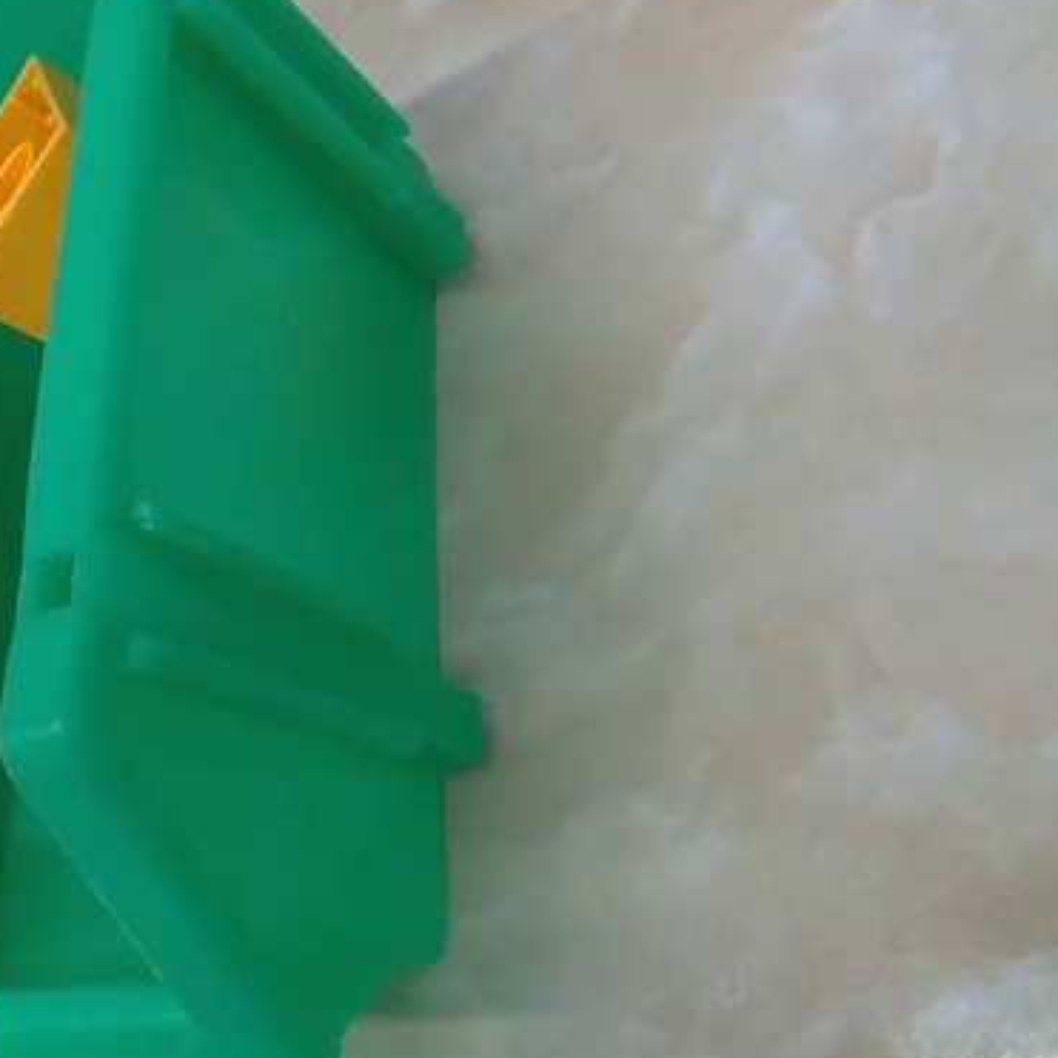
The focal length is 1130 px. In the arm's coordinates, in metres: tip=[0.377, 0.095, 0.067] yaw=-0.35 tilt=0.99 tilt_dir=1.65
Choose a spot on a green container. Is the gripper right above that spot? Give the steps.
Green container: pixel (201, 874)
Spot straight below the gripper: (780, 1007)
Gap right in the image: about -0.037 m
Gap up in the image: about 0.012 m
Image right, in the arm's axes = (cos(yaw), sin(yaw)) = (cos(-0.35), sin(-0.35)) = (0.939, -0.343)
Image up, in the arm's axes = (-sin(yaw), cos(yaw)) = (0.343, 0.939)
Move = gap right * image right + gap up * image up = -0.037 * (0.939, -0.343) + 0.012 * (0.343, 0.939) = (-0.031, 0.024) m
New position = tip + move = (0.377, 0.095) + (-0.031, 0.024) = (0.346, 0.119) m
Distance to move = sqrt((-0.031)^2 + 0.024^2) = 0.039 m
Lined up (within 0.02 m)? 0.039 >= 0.02, so no
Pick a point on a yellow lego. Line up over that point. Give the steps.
Yellow lego: pixel (4, 203)
Spot straight below the gripper: (780, 1007)
Gap right in the image: about -0.092 m
Gap up in the image: about 0.120 m
Image right, in the arm's axes = (cos(yaw), sin(yaw)) = (cos(-0.35), sin(-0.35)) = (0.939, -0.343)
Image up, in the arm's axes = (-sin(yaw), cos(yaw)) = (0.343, 0.939)
Move = gap right * image right + gap up * image up = -0.092 * (0.939, -0.343) + 0.120 * (0.343, 0.939) = (-0.045, 0.144) m
New position = tip + move = (0.377, 0.095) + (-0.045, 0.144) = (0.332, 0.239) m
Distance to move = sqrt((-0.045)^2 + 0.144^2) = 0.151 m
Lined up before moving (within 0.02 m)? 0.151 >= 0.02, so no
